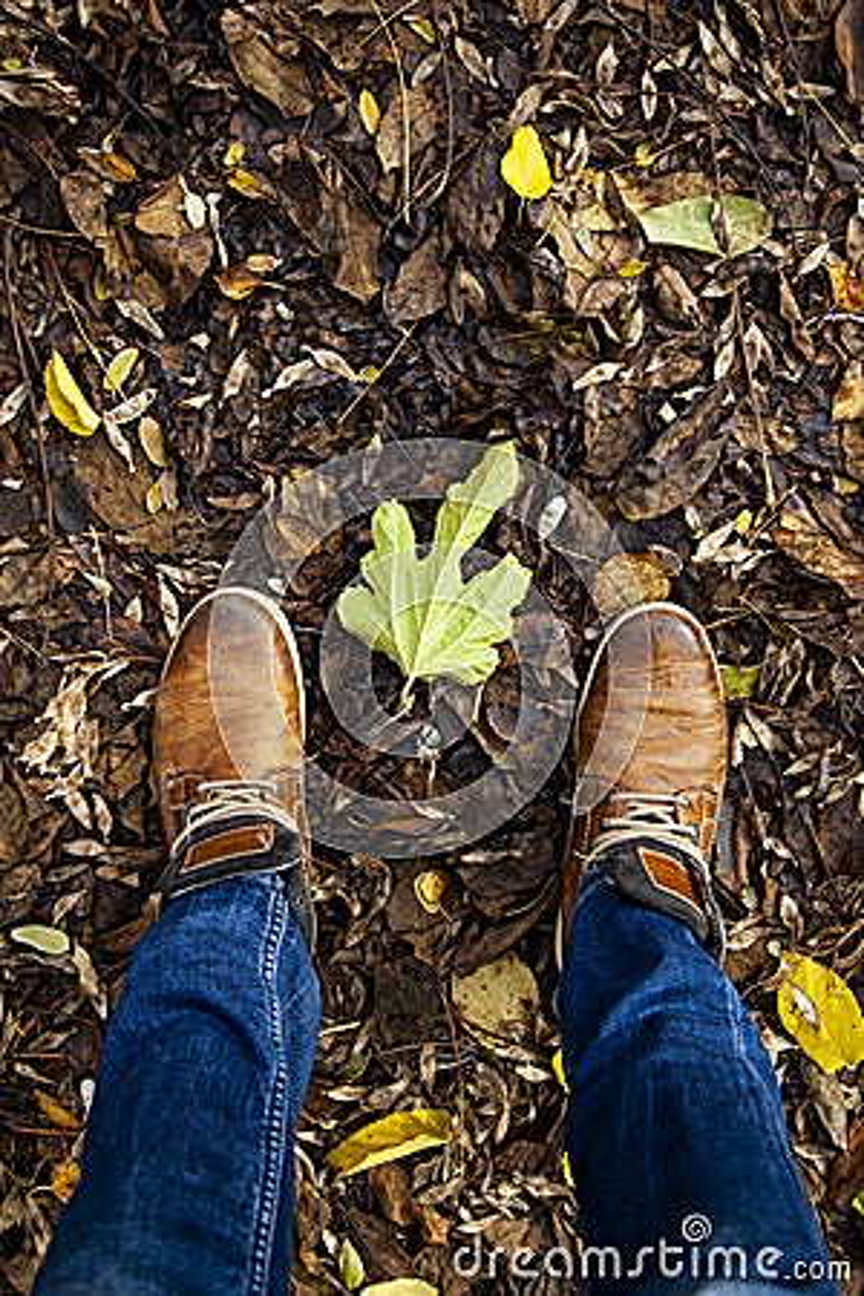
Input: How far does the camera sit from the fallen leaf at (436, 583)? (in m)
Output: 1.49 m
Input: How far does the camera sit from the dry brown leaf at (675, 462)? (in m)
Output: 1.52 m
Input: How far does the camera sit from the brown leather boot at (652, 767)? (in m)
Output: 1.52 m
